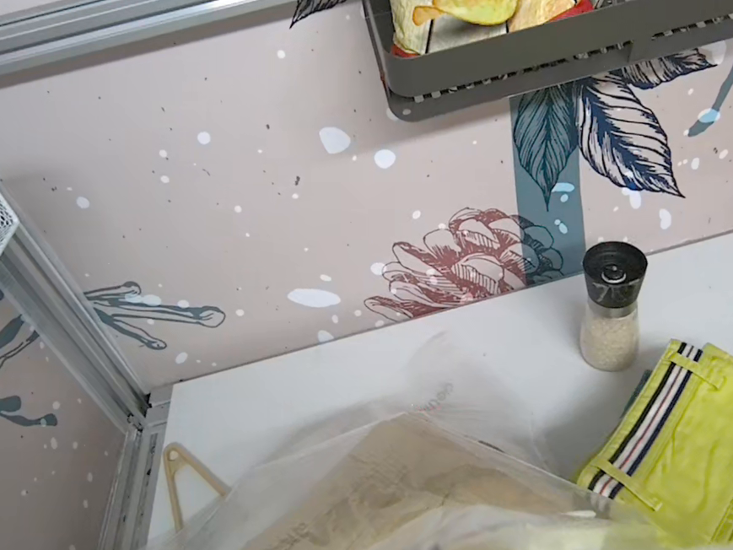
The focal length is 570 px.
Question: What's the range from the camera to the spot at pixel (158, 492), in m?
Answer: It's 0.654 m away.

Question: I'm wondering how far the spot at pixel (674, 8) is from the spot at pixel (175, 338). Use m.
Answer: 0.647 m or so.

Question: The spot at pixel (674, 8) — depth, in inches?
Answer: It's roughly 15.7 in from the lens.

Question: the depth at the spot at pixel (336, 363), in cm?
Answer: Looks like 72.2 cm.

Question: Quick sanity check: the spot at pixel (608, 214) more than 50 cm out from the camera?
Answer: Yes

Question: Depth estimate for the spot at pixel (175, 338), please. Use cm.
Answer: Close to 75.9 cm.

